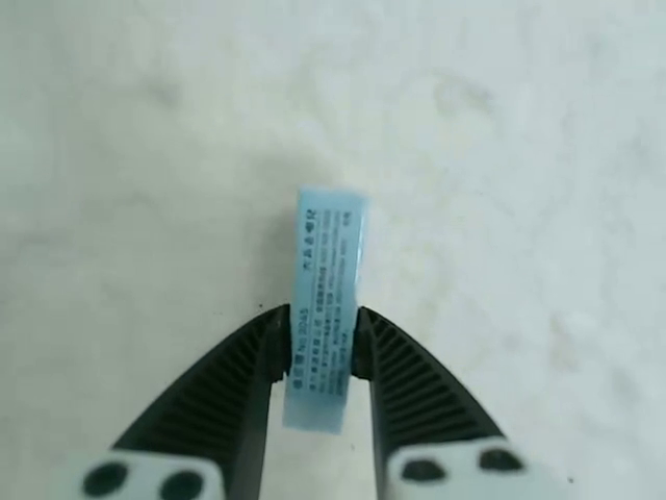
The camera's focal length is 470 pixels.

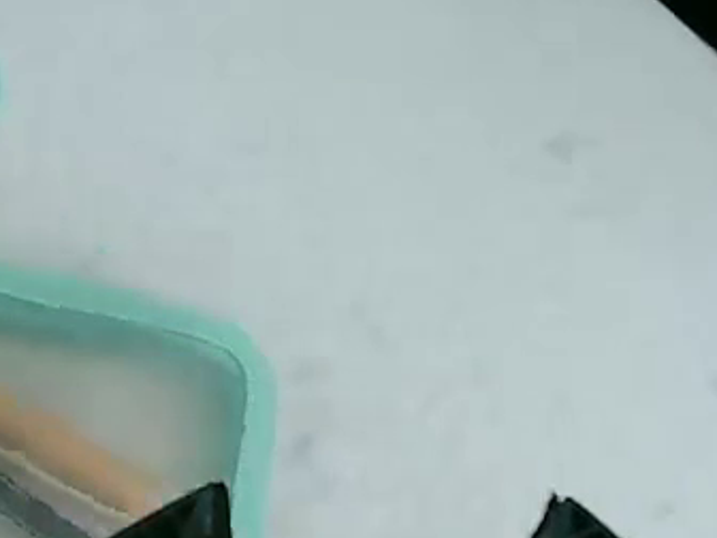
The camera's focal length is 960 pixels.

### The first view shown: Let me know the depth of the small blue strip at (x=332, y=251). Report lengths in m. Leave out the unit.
0.119

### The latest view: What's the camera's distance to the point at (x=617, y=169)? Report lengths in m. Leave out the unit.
0.351

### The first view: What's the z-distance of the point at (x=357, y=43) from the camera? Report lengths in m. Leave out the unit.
0.128

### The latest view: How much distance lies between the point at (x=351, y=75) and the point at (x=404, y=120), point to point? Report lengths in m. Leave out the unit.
0.024

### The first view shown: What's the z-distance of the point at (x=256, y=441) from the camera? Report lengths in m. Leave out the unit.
0.094

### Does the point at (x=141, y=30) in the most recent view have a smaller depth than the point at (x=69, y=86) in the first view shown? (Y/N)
N

